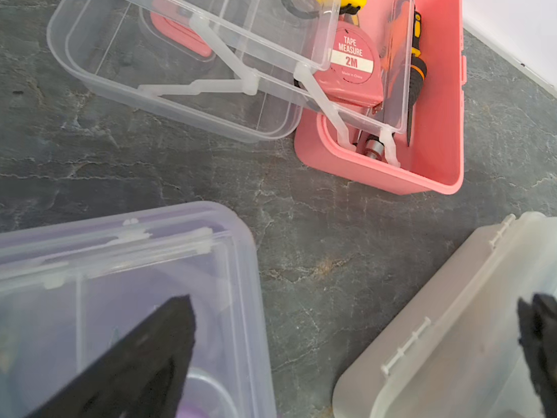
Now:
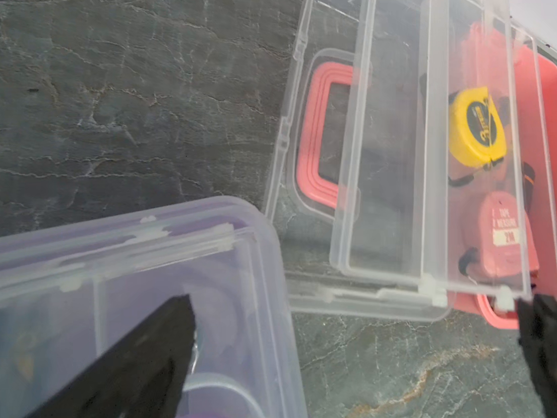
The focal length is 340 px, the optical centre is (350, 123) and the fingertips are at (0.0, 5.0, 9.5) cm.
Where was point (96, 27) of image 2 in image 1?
[84, 33]
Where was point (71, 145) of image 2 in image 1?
[54, 147]
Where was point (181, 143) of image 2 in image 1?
[164, 148]
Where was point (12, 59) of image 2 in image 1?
out of view
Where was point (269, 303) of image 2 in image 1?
[243, 303]
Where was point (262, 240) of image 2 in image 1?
[239, 243]
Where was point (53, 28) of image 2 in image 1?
[40, 32]
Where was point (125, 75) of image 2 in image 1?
[111, 81]
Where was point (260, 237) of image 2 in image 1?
[237, 240]
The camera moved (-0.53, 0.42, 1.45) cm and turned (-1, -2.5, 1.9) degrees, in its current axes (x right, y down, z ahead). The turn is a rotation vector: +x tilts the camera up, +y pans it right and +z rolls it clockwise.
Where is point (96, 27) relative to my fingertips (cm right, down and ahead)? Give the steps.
Match in image 1: (84, 33)
Lens distortion: small
Without the rotation = (84, 33) rotated by (1, 2.5, -1.9) degrees = (103, 38)
Disparity in y = 38 - 27 = 11 px
Pixels from centre = 38 - 123 = -85 px
Depth = (focal length * move down - pixels from centre * move ahead) / disparity = (340 * 0.42 - (-85) * 1.45) / 11 = (142.8 - (-123.25)) / 11 = 266.05 / 11 = 24.2 cm
Right of the camera ≈ -18.2 cm
Down from the camera ≈ -6.4 cm
From the fingertips = (right, down, depth) - fingertips = (-18.2, -6.4, 24.2) - (0.0, 5.0, 9.5) = (-18.2, -11.4, 14.7) cm
If I closed now, would that point be between the fingertips? no
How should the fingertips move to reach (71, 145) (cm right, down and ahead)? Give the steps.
Match in image 1: (54, 147)
Lens distortion: small
Without the rotation = (54, 147) rotated by (1, 2.5, -1.9) degrees = (80, 149)
Disparity in x = 80 - 71 = 9 px, too small to triangulate
Depth ≈ 21.9 cm
Right of the camera ≈ -18.1 cm
Down from the camera ≈ 1.3 cm
From the fingertips = (right, down, depth) - fingertips = (-18.1, 1.3, 21.9) - (0.0, 5.0, 9.5) = (-18.1, -3.7, 12.4) cm
If I closed now, would that point be between the fingertips? no
